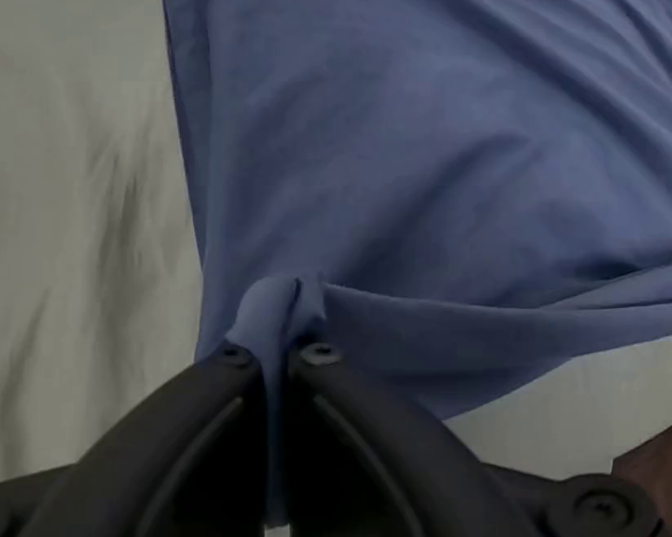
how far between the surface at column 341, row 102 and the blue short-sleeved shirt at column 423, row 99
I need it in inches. 1.7
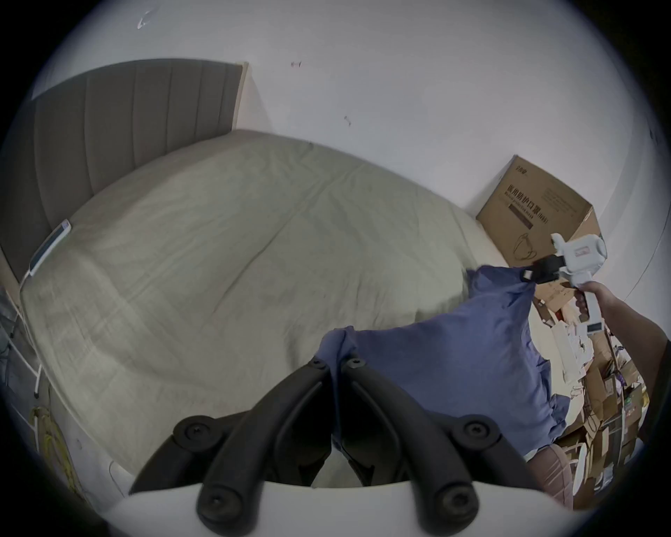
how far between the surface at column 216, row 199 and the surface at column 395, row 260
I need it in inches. 15.0
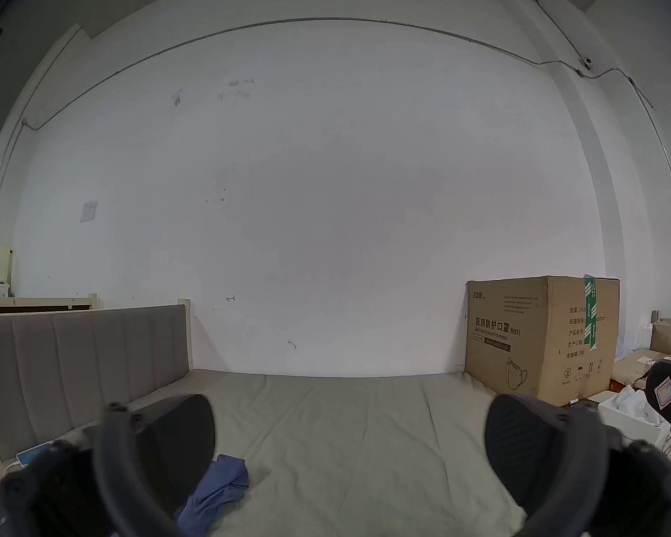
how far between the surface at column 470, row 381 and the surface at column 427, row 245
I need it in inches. 28.6
